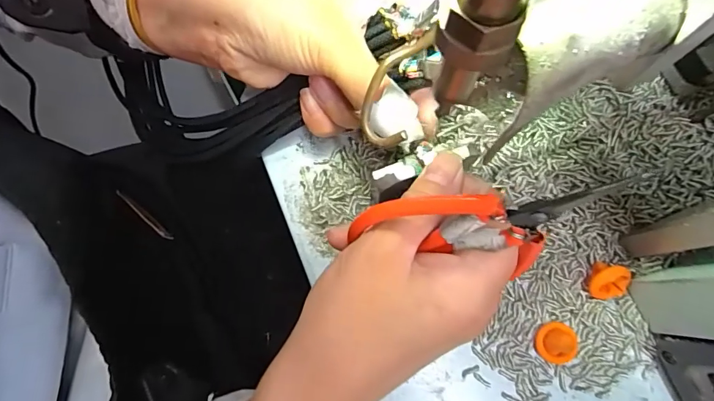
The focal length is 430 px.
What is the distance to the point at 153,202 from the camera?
1.349ft

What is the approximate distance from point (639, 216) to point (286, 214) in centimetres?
18.7

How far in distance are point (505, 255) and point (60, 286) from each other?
202mm

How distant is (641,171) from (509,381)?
0.437ft

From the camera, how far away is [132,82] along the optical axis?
12.14 inches

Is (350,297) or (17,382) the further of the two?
(17,382)

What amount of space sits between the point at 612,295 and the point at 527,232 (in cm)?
10.3

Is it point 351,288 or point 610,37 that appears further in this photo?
point 351,288

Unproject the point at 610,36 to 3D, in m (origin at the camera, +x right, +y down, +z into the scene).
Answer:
(0.069, -0.045, 0.117)

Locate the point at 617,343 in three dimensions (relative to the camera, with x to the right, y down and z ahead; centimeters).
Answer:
(13.0, 7.2, 21.6)

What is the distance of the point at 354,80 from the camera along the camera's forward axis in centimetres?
18.1

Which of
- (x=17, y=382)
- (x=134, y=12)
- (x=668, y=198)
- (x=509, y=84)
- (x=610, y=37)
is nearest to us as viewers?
(x=610, y=37)

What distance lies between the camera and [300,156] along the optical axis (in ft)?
0.790

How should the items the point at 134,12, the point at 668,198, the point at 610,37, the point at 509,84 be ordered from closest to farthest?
the point at 610,37, the point at 509,84, the point at 134,12, the point at 668,198

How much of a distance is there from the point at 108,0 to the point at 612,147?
267 mm

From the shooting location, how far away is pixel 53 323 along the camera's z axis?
0.653 feet

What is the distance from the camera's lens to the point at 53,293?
0.202 meters

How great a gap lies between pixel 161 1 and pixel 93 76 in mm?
339

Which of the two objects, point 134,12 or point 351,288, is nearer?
point 351,288

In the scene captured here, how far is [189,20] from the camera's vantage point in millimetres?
193

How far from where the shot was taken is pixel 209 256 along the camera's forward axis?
16.43 inches

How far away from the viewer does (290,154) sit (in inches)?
9.48

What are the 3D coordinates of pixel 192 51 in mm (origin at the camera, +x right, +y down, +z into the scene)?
(-79, -72, 207)
